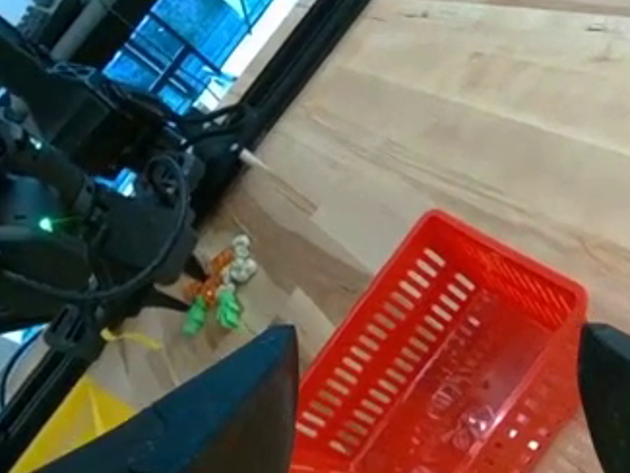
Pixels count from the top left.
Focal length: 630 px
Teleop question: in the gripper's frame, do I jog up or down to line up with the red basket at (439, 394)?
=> Down.
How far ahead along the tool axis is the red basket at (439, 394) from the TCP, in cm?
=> Approx. 18.5 centimetres.
